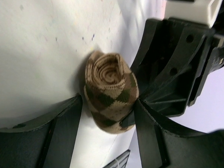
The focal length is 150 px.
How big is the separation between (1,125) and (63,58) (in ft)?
0.20

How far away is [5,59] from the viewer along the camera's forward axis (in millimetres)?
77

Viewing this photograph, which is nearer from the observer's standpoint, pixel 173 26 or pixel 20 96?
pixel 20 96

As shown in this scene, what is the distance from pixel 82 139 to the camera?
0.608 feet

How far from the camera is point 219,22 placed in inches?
8.31

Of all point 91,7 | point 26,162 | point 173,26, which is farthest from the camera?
point 173,26

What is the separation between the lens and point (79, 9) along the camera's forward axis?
0.382 ft

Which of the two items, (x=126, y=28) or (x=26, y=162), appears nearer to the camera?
(x=26, y=162)

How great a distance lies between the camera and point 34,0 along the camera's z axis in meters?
0.08

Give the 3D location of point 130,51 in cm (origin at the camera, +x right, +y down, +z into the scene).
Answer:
(3.3, -5.8, 25.9)

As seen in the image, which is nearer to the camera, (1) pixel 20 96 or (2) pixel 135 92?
(1) pixel 20 96

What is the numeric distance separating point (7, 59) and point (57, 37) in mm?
38

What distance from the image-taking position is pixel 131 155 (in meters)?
0.58

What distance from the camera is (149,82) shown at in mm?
197

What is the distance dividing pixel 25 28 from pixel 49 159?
0.07 meters

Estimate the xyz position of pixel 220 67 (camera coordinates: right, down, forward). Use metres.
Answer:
(0.144, -0.022, 0.193)

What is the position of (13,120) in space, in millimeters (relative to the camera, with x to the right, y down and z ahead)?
(-61, 23, 91)

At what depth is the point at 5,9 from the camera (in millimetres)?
71

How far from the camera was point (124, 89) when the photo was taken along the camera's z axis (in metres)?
0.13

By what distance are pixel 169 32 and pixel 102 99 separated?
0.11 meters

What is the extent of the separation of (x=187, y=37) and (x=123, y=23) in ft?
0.31

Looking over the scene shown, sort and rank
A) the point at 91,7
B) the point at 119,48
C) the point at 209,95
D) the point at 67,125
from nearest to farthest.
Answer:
the point at 67,125 → the point at 91,7 → the point at 119,48 → the point at 209,95

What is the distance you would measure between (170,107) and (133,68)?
0.07 meters
